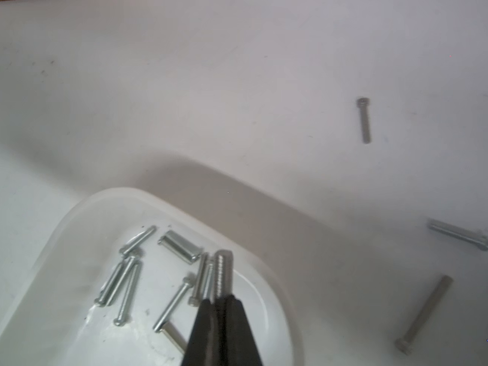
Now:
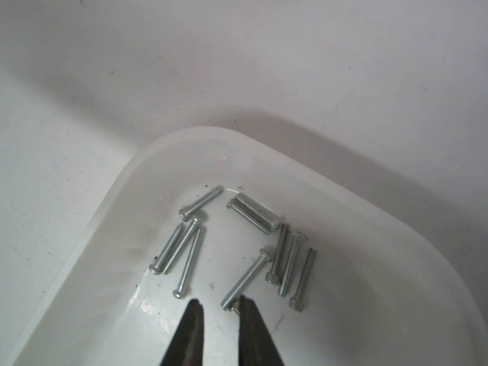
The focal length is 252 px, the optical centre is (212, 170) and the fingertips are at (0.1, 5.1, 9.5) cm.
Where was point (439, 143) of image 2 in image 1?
[319, 179]
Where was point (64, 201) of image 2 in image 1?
[25, 248]
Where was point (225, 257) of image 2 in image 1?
[157, 286]
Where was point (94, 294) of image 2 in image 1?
[43, 329]
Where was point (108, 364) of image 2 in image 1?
out of view
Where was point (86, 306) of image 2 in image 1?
[36, 340]
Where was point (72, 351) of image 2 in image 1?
out of view
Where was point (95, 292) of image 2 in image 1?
[43, 326]
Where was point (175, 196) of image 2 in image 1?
[115, 237]
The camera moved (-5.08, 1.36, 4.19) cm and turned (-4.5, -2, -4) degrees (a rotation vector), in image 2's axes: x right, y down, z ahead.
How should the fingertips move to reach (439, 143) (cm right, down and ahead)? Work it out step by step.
In image 1: (319, 179)
Lens distortion: small
Without the rotation = (319, 179) rotated by (4.5, 2, 4) degrees = (329, 167)
Shift in x = 329 - 439 = -110 px
Pixels from centre = 329 - 212 = 117 px
Depth = (focal length × move right - pixels from centre × move ahead) / shift = (252 × (-5.08) - 117 × 4.19) / (-110) = (-1280.16 - 490.23) / (-110) = -1770.39 / (-110) = 16.1 cm
Right of the camera = (x - centre x) × depth / focal length = (439 - 212) × 16.1 / 252 = 14.5 cm
Down from the camera = (y - centre y) × depth / focal length = (143 - 170) × 16.1 / 252 = -1.7 cm
Offset = (right, down, depth) - fingertips = (14.5, -1.7, 16.1) - (0.1, 5.1, 9.5) = (14.4, -6.8, 6.6) cm
Between the fingers? no
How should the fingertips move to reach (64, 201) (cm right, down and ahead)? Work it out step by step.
In image 1: (25, 248)
Lens distortion: small
Without the rotation = (25, 248) rotated by (4.5, 2, 4) degrees = (38, 213)
Shift in x = 38 - 64 = -26 px
Pixels from centre = 38 - 212 = -174 px
Depth = (focal length × move right - pixels from centre × move ahead) / shift = (252 × (-5.08) - (-174) × 4.19) / (-26) = (-1280.16 - (-729.06)) / (-26) = -551.1 / (-26) = 21.2 cm
Right of the camera ≈ -12.5 cm
Down from the camera ≈ 2.4 cm
Offset = (right, down, depth) - fingertips = (-12.5, 2.4, 21.2) - (0.1, 5.1, 9.5) = (-12.6, -2.7, 11.7) cm
Between the fingers? no
